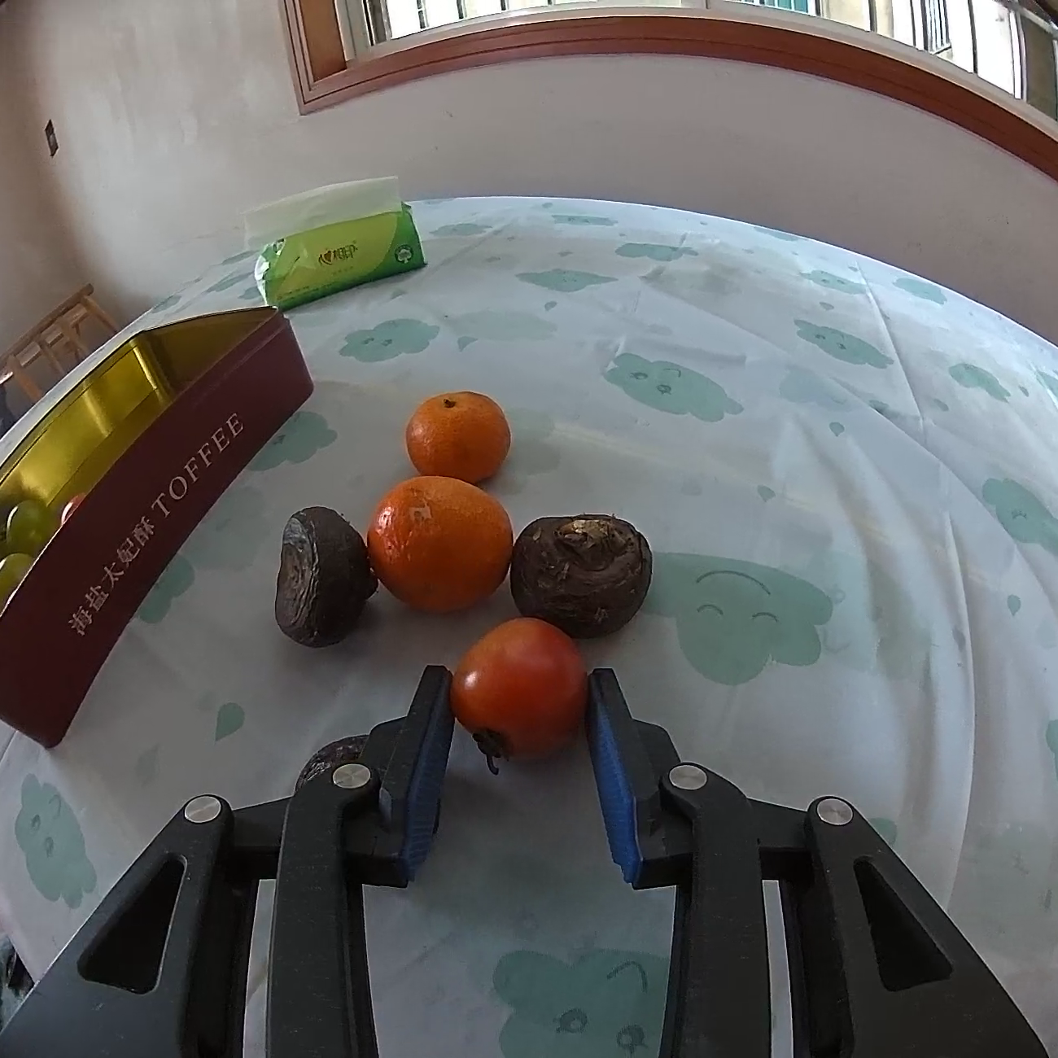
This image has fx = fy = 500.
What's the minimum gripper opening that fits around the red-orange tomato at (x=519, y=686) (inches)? About 1.2 in.
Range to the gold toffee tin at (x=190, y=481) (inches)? Depth: 7.2 in.
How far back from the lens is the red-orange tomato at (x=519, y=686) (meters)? About 0.103 m from the camera.
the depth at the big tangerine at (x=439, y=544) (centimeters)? Maybe 12.7 cm.
